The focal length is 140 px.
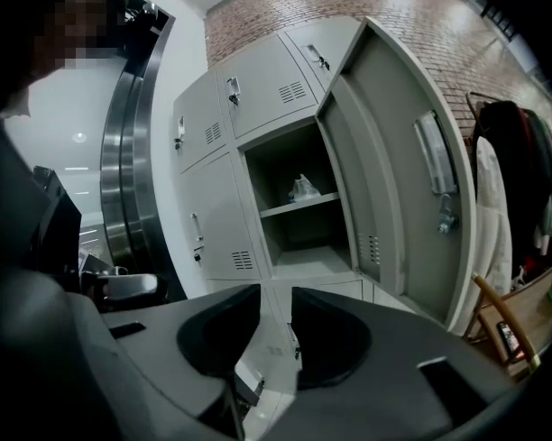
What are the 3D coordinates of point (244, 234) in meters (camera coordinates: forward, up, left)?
(0.422, -0.046, 0.098)

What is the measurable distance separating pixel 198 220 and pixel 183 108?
532mm

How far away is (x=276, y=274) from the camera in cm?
44.2

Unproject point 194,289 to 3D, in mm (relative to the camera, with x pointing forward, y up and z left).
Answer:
(505, -297, 355)

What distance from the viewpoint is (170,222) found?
0.48 meters

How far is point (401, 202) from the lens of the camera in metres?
0.16

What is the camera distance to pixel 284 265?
1.647 ft

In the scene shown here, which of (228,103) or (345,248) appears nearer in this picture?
(228,103)

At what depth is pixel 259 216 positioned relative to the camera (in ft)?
1.39

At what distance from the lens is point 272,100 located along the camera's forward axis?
0.33 metres

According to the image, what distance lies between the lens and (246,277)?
0.45 m

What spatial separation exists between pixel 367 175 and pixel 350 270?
0.26 meters

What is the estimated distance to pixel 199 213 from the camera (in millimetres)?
477

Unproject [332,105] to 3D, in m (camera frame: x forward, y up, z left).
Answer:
(0.233, 0.255, -0.123)

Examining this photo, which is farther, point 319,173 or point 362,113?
point 319,173

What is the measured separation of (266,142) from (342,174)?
246 millimetres

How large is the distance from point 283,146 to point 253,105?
17.7 cm

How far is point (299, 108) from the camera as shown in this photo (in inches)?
12.17

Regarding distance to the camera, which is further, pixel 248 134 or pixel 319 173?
pixel 319 173

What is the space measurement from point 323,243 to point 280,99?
0.61 metres

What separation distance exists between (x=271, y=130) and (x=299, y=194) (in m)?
0.23

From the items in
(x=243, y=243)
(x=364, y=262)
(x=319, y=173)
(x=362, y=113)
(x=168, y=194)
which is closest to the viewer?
(x=362, y=113)

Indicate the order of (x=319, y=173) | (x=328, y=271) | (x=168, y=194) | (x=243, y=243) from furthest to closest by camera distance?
(x=319, y=173) → (x=168, y=194) → (x=243, y=243) → (x=328, y=271)
